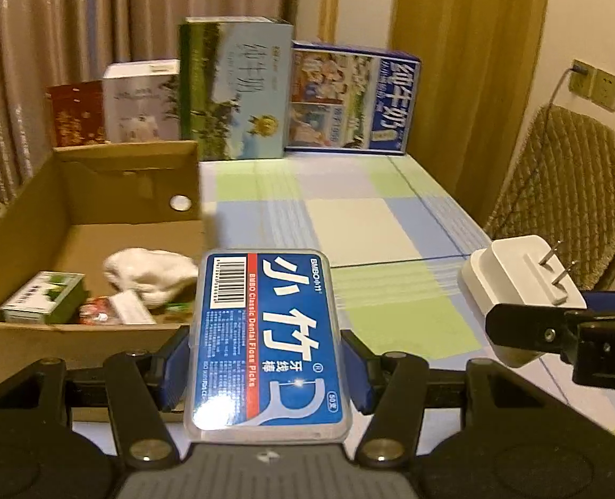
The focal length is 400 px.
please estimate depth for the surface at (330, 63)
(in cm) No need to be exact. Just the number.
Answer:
72
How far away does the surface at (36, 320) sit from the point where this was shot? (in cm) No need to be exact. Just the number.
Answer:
30
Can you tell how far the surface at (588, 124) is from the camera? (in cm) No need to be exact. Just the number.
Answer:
77
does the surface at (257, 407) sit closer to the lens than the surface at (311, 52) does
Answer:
yes
